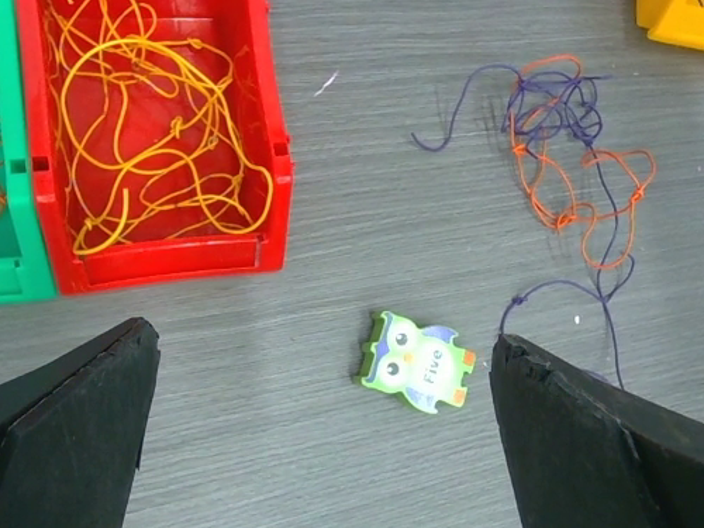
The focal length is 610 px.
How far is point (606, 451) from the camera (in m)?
0.086
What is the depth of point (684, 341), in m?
0.456
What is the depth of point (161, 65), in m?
0.364
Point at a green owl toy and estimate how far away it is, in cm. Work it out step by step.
Pixel: (416, 366)
Edge pixels: (365, 350), (461, 377)
Size in pixels = sqrt((461 - 365)**2 + (377 - 350)**2) = 100 px
Actual size ~ 6.5 cm
Depth = focal length * actual size / size in pixels = 610 * 6.5 / 100 = 39.6 cm
